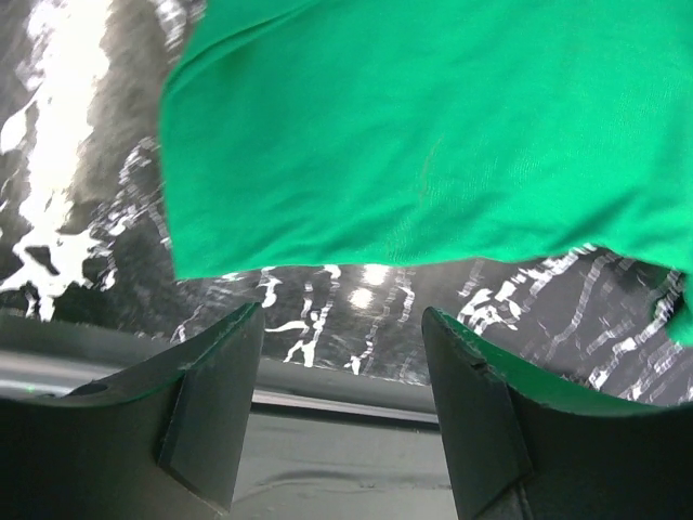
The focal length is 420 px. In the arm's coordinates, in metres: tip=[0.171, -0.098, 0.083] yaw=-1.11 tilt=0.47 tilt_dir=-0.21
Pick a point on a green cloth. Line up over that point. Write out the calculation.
Green cloth: pixel (395, 132)
Spot straight below the gripper: (300, 233)
Error right in the picture ≈ 0.049 m
Error up in the picture ≈ 0.047 m
Picture right, in the arm's axes = (cos(yaw), sin(yaw)) = (cos(-1.11), sin(-1.11)) = (0.445, -0.896)
Picture up, in the arm's axes = (-sin(yaw), cos(yaw)) = (0.896, 0.445)
Move = error right × picture right + error up × picture up = 0.049 × (0.445, -0.896) + 0.047 × (0.896, 0.445) = (0.064, -0.023) m
Goal = tip + move = (0.171, -0.098) + (0.064, -0.023) = (0.235, -0.121) m
Length of the move = √(0.064² + (-0.023)²) = 0.068 m
Lined up before moving (within 0.02 m)? 0.068 ≥ 0.02, so no
